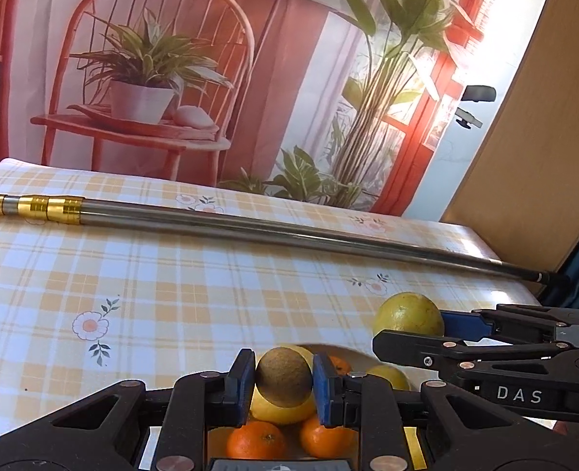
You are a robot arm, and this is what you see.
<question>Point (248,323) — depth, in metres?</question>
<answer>0.318 metres</answer>
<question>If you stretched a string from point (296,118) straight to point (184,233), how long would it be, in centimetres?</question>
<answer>49.1 centimetres</answer>
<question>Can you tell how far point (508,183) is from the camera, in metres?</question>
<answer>0.701 metres</answer>
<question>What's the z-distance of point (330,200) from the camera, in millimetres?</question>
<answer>908 millimetres</answer>
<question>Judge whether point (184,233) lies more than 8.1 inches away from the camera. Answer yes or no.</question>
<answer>Yes</answer>
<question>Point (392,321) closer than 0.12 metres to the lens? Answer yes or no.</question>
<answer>No</answer>
